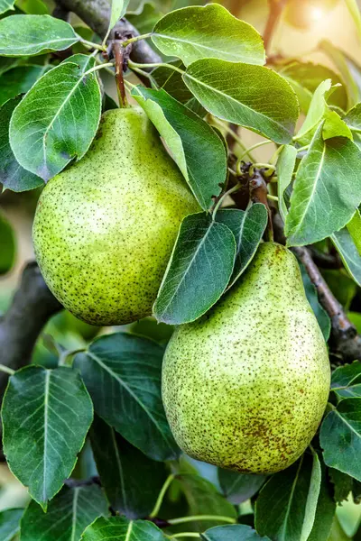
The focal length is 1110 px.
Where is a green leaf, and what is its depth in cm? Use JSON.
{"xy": [129, 390], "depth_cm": 57.5}
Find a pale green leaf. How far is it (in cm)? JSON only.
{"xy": [57, 118], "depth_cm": 48.1}
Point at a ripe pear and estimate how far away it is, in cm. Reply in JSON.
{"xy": [249, 372], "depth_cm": 46.7}
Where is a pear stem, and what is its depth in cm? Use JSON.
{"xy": [119, 73], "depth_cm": 49.3}
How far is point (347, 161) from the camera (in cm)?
46.7
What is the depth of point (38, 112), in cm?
47.8
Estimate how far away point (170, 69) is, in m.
0.525
